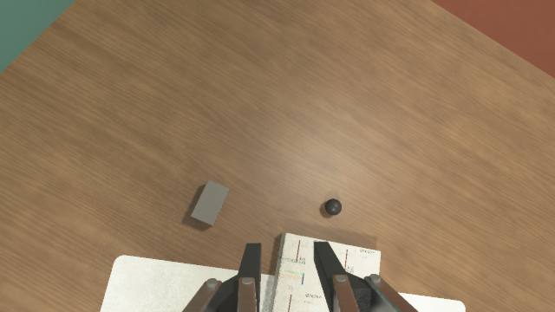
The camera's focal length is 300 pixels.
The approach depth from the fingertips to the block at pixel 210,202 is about 9.5 inches.
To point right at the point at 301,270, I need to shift 1.4 inches right and 5.7 inches down.
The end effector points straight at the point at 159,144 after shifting 6.9 inches left and 1.1 inches up.
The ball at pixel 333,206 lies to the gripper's right.
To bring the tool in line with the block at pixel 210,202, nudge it left.
